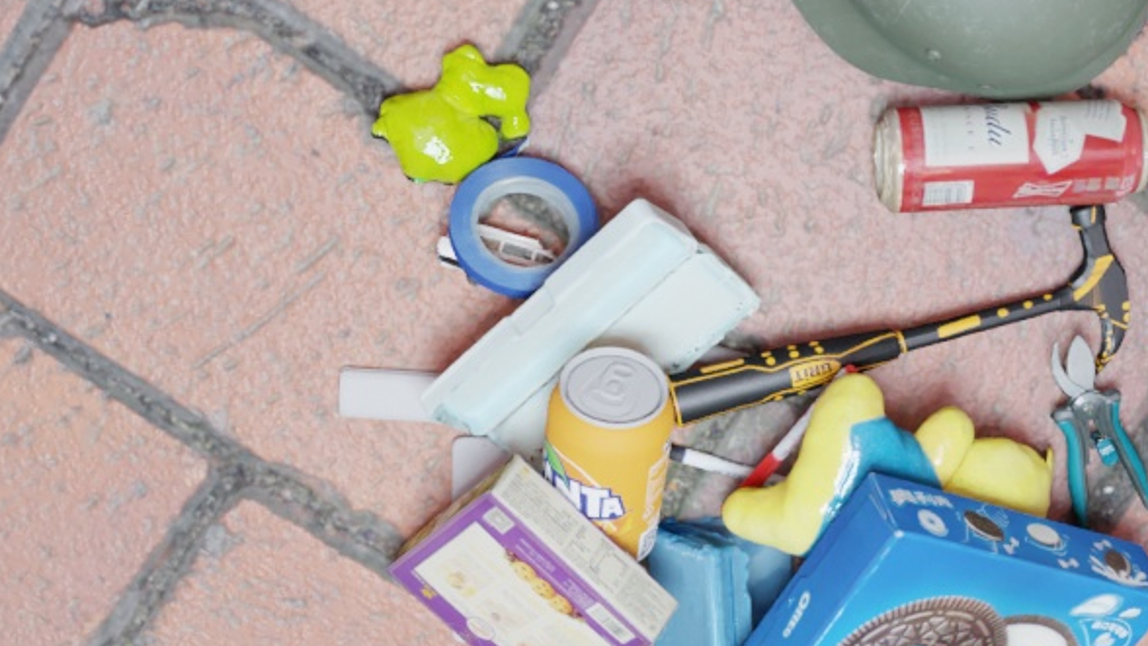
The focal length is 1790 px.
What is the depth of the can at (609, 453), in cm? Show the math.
Edge pixels: (633, 349), (605, 535)
True size ≈ 12.1 cm
Size in pixels = √((633 − 605)² + (535 − 349)²) = 188 px
Distance from the camera = focal length × true size / size in pixels = 1790 × 12.1 / 188 = 115.2 cm
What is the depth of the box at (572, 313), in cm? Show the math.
Edge pixels: (456, 428), (684, 224)
True size ≈ 19.6 cm
Size in pixels = √((684 − 456)² + (428 − 224)²) = 306 px
Distance from the camera = focal length × true size / size in pixels = 1790 × 19.6 / 306 = 114.7 cm
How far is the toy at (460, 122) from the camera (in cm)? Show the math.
Edge pixels: (400, 168), (528, 72)
True size ≈ 10.1 cm
Size in pixels = √((528 − 400)² + (168 − 72)²) = 160 px
Distance from the camera = focal length × true size / size in pixels = 1790 × 10.1 / 160 = 113.0 cm
